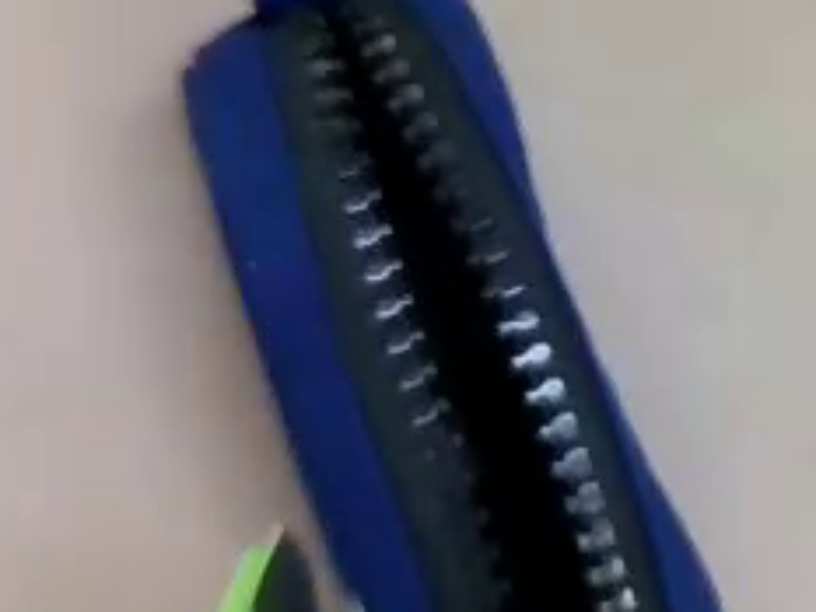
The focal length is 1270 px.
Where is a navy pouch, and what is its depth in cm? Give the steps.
Pixel: (534, 606)
Edges: (312, 497), (603, 377)
Size in pixels = √((603 - 312)² + (497 - 377)²) = 315 px
Physical size ≈ 6.8 cm
Depth = focal length · physical size / size in pixels = 1270 · 6.8 / 315 = 27.4 cm
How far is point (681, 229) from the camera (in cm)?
38.2
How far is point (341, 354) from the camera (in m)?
0.26
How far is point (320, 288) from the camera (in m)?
0.26
